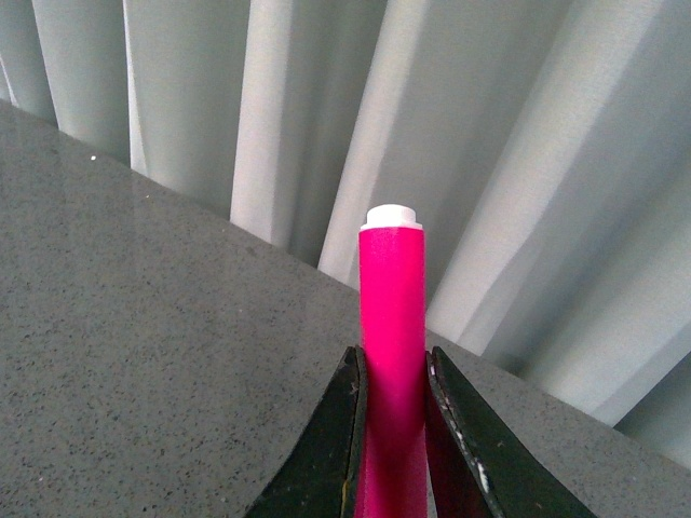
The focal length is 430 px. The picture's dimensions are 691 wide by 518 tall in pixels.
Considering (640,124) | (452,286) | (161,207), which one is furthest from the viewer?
(161,207)

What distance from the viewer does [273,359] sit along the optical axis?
34.6cm

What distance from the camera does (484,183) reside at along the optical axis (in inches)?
14.56

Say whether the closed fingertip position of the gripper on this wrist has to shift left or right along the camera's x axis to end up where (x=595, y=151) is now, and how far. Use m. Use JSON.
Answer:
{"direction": "right", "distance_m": 0.161}

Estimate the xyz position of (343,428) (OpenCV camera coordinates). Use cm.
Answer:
(0.0, 2.7, 7.1)

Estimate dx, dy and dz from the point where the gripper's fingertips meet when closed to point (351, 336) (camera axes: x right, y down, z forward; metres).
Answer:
(-0.003, 0.042, 0.288)

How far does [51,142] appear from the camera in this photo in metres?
0.54

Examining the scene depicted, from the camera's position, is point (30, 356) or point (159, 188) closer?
point (30, 356)

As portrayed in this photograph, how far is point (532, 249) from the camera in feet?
1.11

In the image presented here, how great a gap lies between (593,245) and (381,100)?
211 mm

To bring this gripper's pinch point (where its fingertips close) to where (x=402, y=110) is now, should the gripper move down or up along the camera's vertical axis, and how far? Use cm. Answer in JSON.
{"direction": "up", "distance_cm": 14.0}

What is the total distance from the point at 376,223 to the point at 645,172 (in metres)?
0.32

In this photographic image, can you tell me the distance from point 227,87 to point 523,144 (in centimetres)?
29.6

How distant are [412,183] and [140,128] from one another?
0.31m

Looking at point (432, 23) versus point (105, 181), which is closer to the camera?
point (432, 23)

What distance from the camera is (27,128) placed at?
548mm

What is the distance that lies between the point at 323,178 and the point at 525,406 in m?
0.29

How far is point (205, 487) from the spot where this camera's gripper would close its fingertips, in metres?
0.21

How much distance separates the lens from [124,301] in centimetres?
35.7

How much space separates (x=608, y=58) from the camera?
25.0 centimetres

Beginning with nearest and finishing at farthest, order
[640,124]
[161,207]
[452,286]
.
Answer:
[640,124] → [452,286] → [161,207]

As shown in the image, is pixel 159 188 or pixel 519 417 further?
pixel 159 188

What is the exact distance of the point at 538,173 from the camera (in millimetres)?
303

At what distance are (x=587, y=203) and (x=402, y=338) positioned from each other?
11.77 inches

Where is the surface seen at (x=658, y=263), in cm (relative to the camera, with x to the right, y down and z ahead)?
(23.4, 0.0, 32.0)

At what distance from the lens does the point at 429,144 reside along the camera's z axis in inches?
14.07

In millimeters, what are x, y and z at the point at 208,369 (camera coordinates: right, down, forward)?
(-103, 79, 323)
